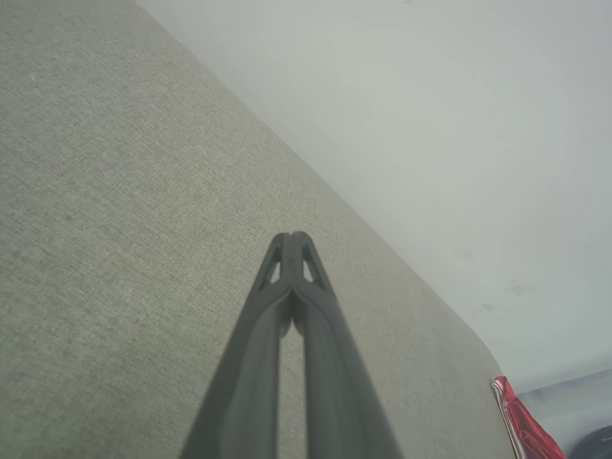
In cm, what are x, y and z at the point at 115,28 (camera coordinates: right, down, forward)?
(-18.8, -19.8, 29.2)

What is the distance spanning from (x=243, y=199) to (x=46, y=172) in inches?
5.72

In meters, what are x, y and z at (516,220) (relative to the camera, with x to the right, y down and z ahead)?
(0.470, -0.021, 0.691)

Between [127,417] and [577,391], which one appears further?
[577,391]

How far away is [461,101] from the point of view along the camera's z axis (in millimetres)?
554

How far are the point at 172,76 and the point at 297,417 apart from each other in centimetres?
33.4

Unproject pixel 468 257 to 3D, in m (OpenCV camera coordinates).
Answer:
(0.399, 0.069, 0.769)

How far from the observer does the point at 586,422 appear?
41.12 inches

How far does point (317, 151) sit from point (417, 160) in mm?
204

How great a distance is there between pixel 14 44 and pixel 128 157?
4.30 inches

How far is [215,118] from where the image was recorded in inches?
13.00

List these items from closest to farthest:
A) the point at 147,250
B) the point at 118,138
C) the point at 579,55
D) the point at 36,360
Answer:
the point at 36,360
the point at 147,250
the point at 118,138
the point at 579,55

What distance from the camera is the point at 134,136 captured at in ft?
0.762

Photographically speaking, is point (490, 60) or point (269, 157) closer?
point (269, 157)

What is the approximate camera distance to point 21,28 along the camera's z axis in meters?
0.211

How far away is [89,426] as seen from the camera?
0.454 feet

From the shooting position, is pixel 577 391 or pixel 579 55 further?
pixel 577 391

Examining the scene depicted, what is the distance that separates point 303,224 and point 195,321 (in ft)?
0.554

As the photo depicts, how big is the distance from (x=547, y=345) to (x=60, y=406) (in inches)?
47.31

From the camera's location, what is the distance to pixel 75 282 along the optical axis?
0.518 ft

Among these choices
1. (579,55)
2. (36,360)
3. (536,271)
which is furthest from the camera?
(536,271)

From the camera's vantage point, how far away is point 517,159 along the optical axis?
60.8cm

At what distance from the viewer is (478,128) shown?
580 mm
